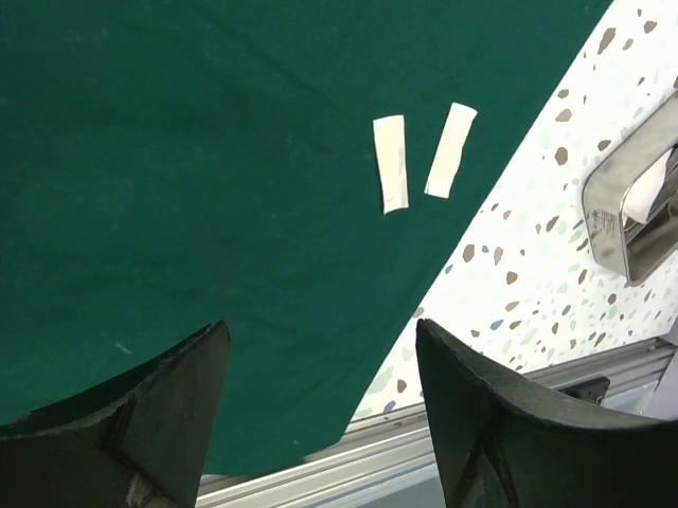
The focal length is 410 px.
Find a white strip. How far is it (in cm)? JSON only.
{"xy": [460, 119], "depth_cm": 31.1}
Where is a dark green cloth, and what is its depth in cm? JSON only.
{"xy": [189, 177], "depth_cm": 24.1}
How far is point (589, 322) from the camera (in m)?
0.544
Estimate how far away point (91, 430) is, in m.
0.065
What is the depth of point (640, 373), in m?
0.690
